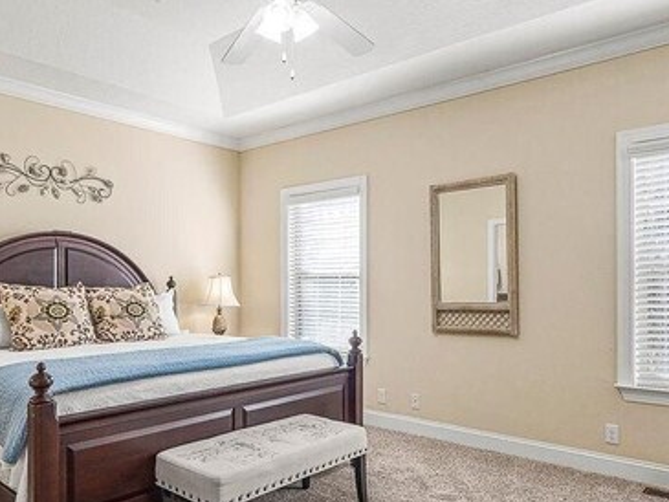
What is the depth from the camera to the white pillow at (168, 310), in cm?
473.4
